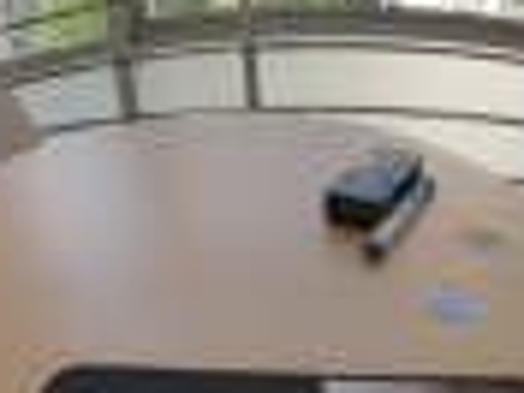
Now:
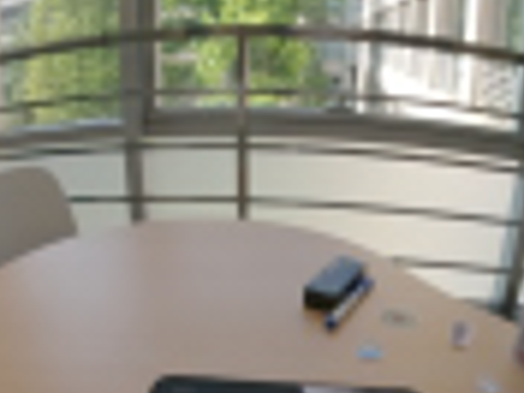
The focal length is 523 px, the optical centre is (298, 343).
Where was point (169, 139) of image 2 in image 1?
[163, 49]
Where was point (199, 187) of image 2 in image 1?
[202, 99]
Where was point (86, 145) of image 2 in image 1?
[69, 66]
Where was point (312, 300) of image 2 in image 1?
[339, 213]
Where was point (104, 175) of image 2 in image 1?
[90, 95]
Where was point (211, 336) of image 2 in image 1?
[163, 283]
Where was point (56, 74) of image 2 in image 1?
out of view
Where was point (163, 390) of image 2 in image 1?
out of view
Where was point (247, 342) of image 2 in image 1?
[223, 291]
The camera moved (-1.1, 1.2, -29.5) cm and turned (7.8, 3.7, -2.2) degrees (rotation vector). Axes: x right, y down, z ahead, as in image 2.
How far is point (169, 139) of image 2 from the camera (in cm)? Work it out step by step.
In image 1: (163, 49)
Lens distortion: too large to triangulate
Depth by eye ≈ 181.8 cm
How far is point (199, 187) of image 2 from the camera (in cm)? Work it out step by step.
In image 1: (202, 99)
Lens distortion: too large to triangulate
Depth by eye ≈ 191.0 cm
